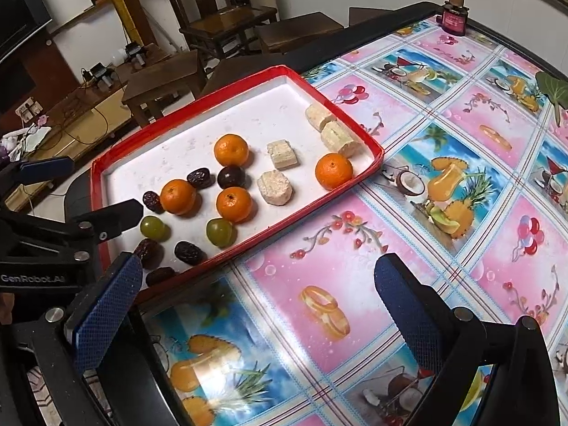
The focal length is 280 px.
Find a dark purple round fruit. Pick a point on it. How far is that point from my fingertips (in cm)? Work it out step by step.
Where the fingertips would meet: at (259, 250), depth ≈ 12.9 cm
Dark purple round fruit: at (232, 175), depth ≈ 27.6 cm
Forward = object depth − fingertip depth = 27.6 − 12.9 = 14.7 cm
Right of the fingertips ≈ -2.5 cm
Down from the fingertips ≈ -3.4 cm
Distance = √(forward² + right² + down²) = √(14.7² + (-2.5)² + (-3.4)²) = 15.3 cm
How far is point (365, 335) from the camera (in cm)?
18.3
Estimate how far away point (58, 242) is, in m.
0.113
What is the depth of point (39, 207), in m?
1.481
